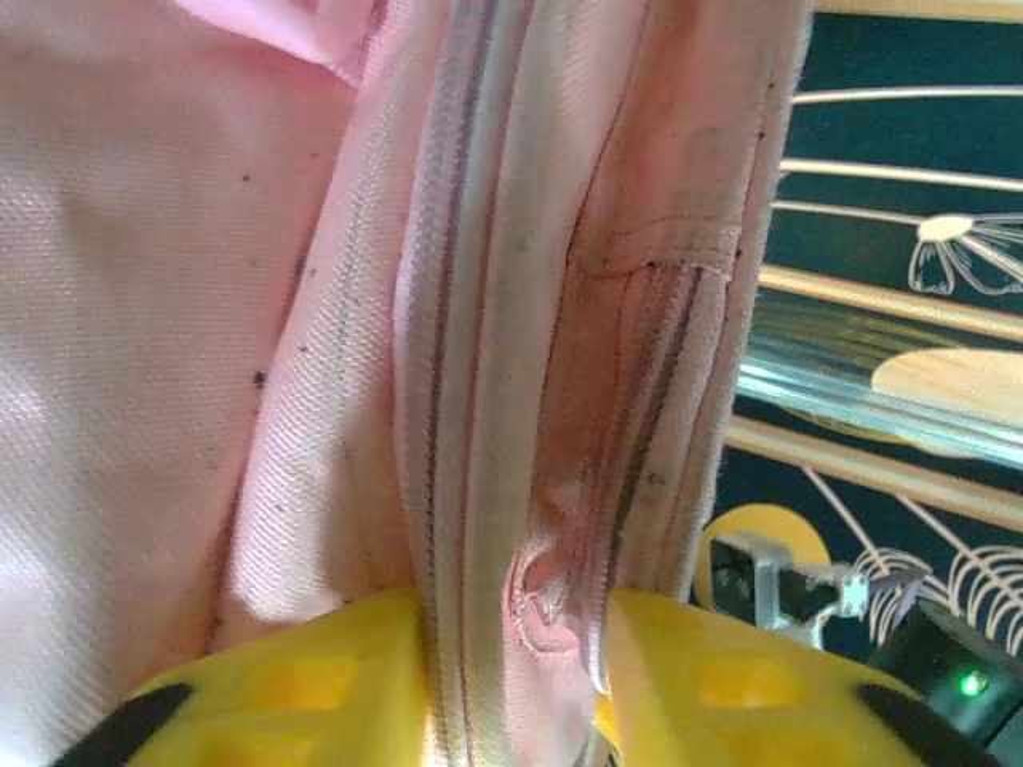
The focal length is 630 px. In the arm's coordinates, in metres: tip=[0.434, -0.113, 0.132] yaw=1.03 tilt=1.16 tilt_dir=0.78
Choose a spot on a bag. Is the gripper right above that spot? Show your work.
Bag: at (378, 286)
Where the gripper would land: (518, 617)
Gap right in the picture ≈ 0.010 m (as if seen from straight overhead; perspective puts the point's pixel left of the landing spot)
Gap up in the picture ≈ 0.046 m
Picture right, in the arm's axes = (cos(yaw), sin(yaw)) = (cos(1.03), sin(1.03)) = (0.515, 0.857)
Picture up, in the arm's axes = (-sin(yaw), cos(yaw)) = (-0.857, 0.515)
Move = gap right · picture right + gap up · picture up = 0.010 · (0.515, 0.857) + 0.046 · (-0.857, 0.515) = (-0.034, 0.032) m
Goal = tip + move = (0.434, -0.113) + (-0.034, 0.032) = (0.400, -0.081) m
Distance to move = √((-0.034)² + 0.032²) = 0.047 m
Lined up (within 0.02 m)? 0.047 ≥ 0.02, so no
